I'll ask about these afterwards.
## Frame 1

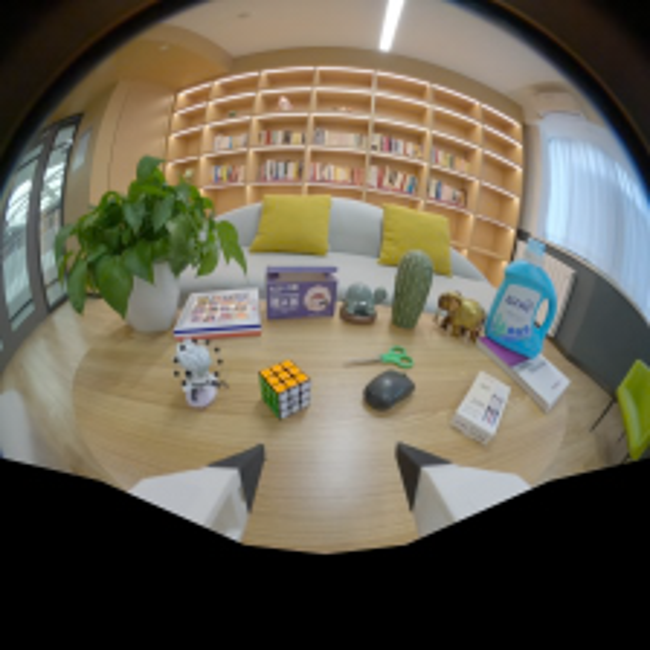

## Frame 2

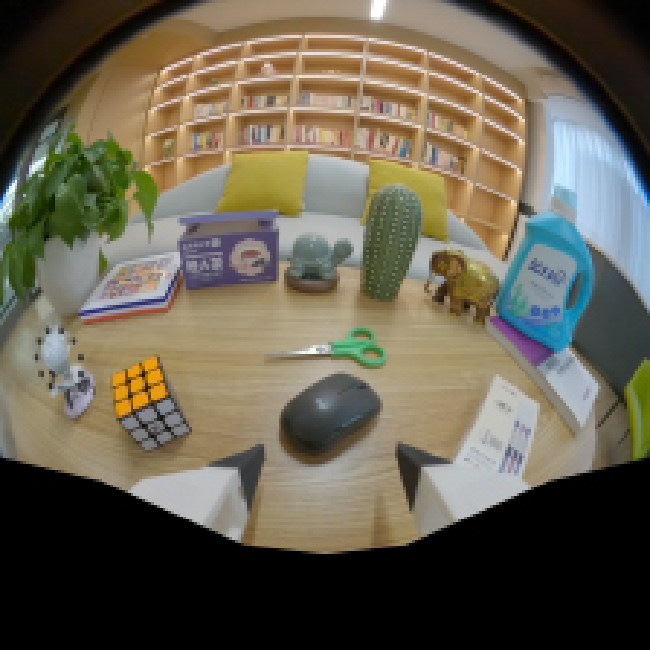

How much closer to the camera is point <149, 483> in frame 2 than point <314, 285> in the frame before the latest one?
49.5 cm
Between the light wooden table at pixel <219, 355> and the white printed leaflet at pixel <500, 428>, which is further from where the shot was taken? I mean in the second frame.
the light wooden table
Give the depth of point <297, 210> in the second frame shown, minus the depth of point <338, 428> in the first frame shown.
70.8 cm
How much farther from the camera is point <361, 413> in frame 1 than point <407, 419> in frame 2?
13.2 cm
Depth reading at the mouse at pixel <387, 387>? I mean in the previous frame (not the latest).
36.5 cm
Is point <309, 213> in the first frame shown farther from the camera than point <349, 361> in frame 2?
yep
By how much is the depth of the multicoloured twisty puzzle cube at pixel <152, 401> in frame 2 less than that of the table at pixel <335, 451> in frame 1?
14.6 cm
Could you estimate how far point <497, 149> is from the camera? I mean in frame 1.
173.0 cm
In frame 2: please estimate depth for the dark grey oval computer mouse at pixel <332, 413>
19.1 cm
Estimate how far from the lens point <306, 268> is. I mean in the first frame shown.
54.3 cm
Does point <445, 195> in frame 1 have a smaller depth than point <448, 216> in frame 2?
nope
